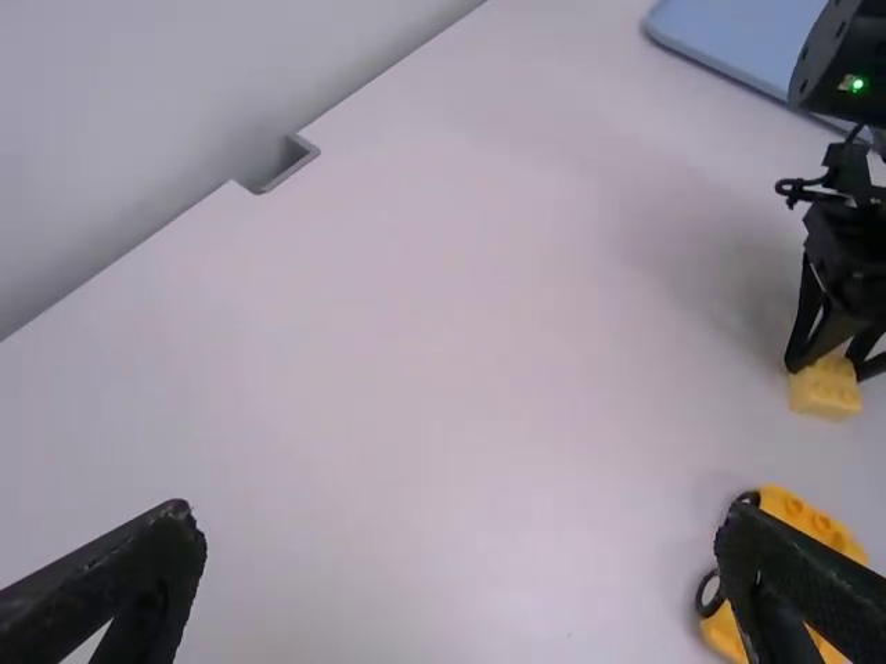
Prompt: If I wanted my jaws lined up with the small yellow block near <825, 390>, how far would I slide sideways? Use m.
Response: right by 0.230 metres

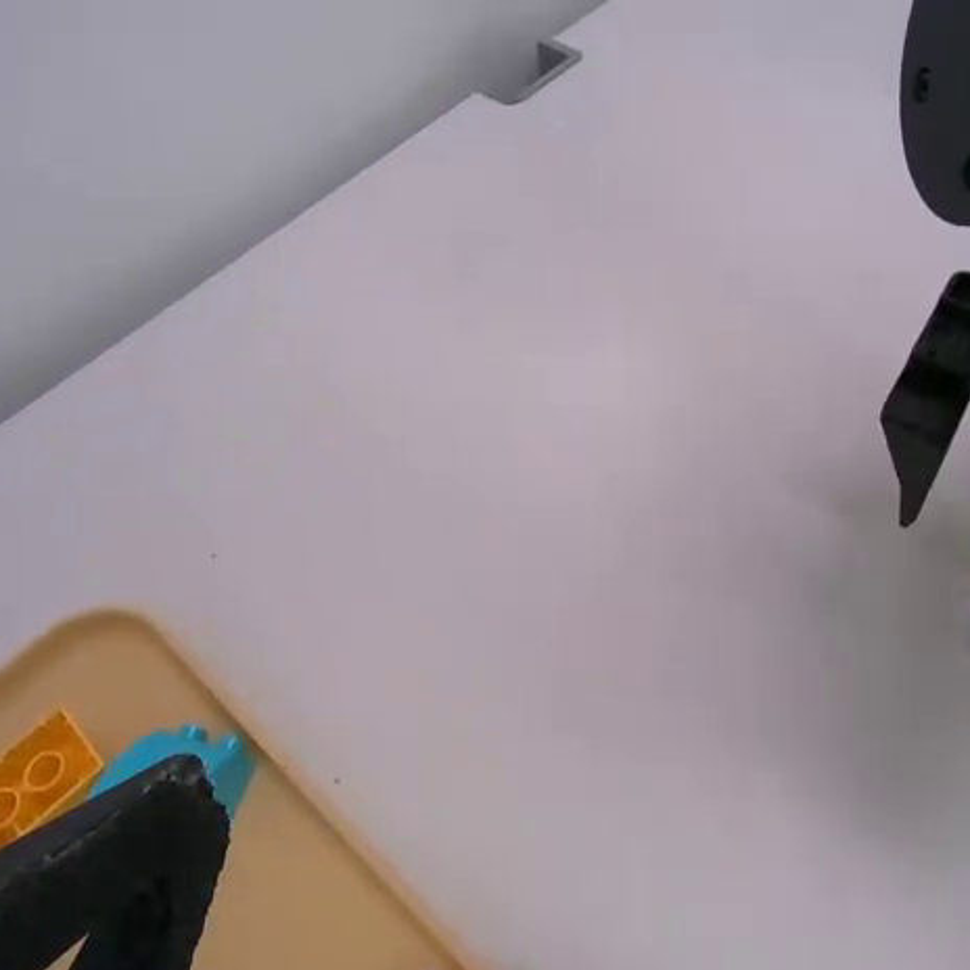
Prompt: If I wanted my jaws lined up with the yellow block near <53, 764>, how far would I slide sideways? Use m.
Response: left by 0.189 metres

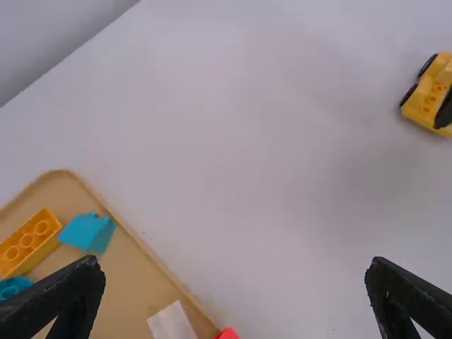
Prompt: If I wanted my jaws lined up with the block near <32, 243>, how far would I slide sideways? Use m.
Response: left by 0.189 metres

